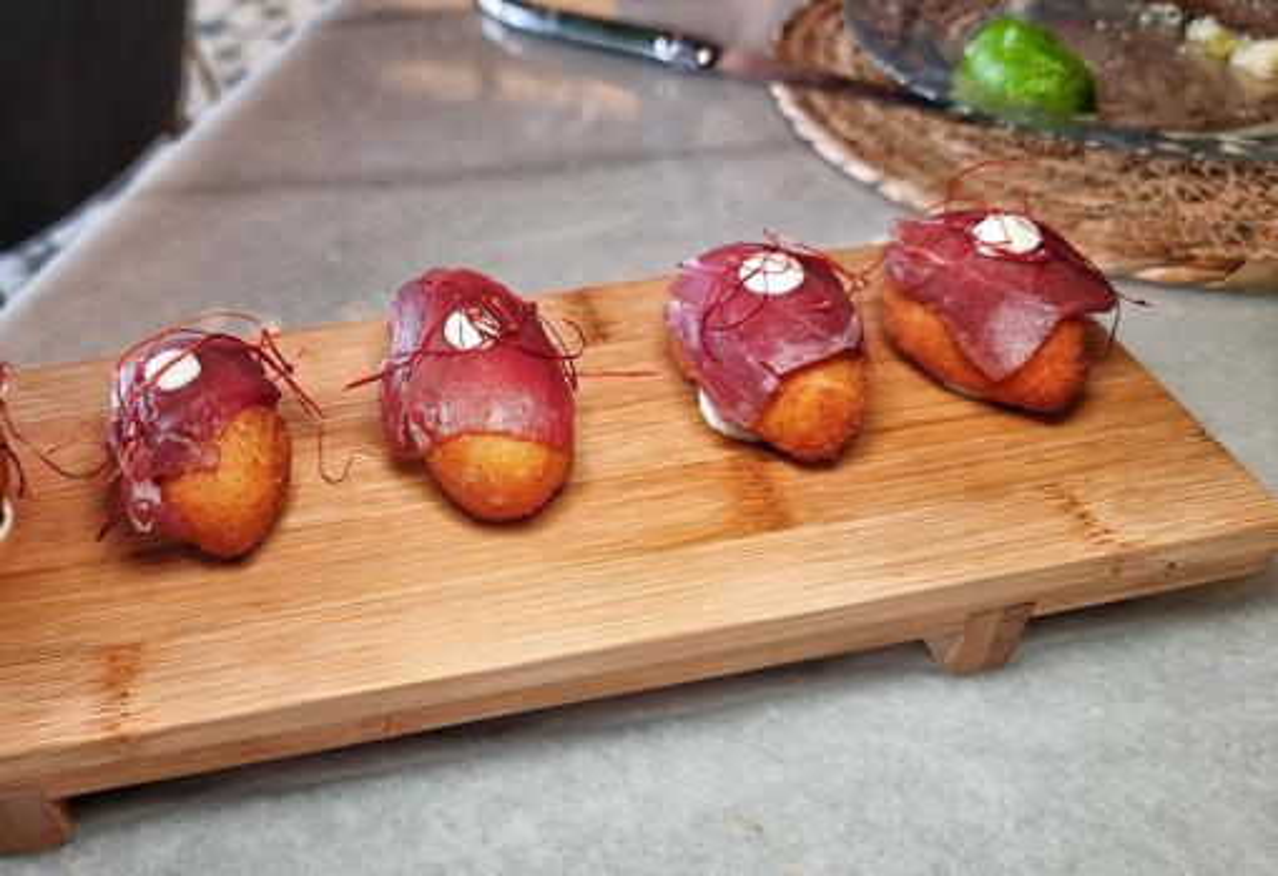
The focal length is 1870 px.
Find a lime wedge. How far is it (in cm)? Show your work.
Position in the image: (1025, 69)
Opposite edges: (965, 51), (1095, 91)
Size in pixels = √((1095 − 965)² + (91 − 51)²) = 136 px
True size ≈ 4.8 cm
Distance from the camera = focal length × true size / size in pixels = 1870 × 4.8 / 136 = 66.0 cm
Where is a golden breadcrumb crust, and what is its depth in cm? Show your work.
Position in the image: (962, 375)
Opposite edges: (885, 327), (1083, 382)
Size in pixels = √((1083 − 885)² + (382 − 327)²) = 205 px
True size ≈ 5.6 cm
Distance from the camera = focal length × true size / size in pixels = 1870 × 5.6 / 205 = 51.1 cm
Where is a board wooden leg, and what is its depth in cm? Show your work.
Position in the image: (982, 641)
Opposite edges: (937, 661), (1033, 611)
Size in pixels = √((1033 − 937)² + (661 − 611)²) = 108 px
True size ≈ 2.8 cm
Distance from the camera = focal length × true size / size in pixels = 1870 × 2.8 / 108 = 48.5 cm
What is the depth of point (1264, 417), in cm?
57.5
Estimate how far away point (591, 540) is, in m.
0.47
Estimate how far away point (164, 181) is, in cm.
67.1
